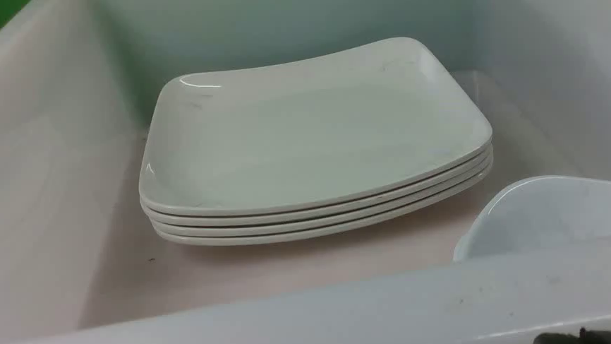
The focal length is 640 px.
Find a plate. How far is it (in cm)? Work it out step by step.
Position in the image: (323, 131)
Edges: (143, 160), (471, 101)
Span in the image = sqrt((471 - 143)**2 + (160 - 101)**2) = 333 px
True span ~ 23.2 cm
Depth = focal length * true span / span in the image = 640 * 23.2 / 333 = 44.6 cm
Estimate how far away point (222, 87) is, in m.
0.548
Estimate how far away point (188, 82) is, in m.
0.547
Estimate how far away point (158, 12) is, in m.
0.558
